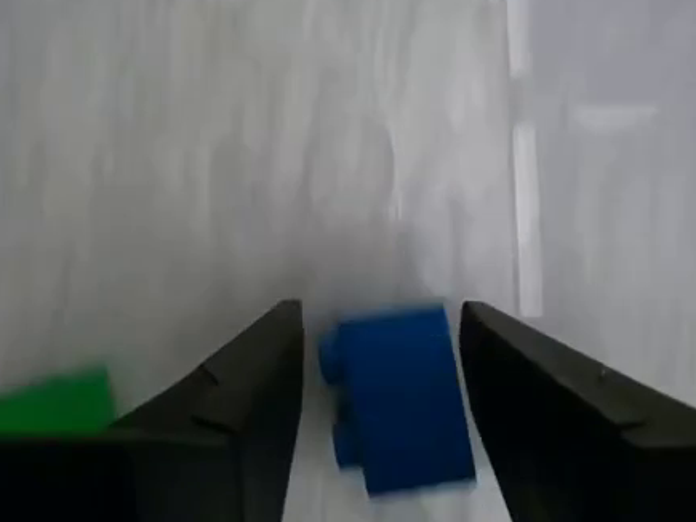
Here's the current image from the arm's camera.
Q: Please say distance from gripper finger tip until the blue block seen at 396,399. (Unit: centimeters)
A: Roughly 1.7 cm
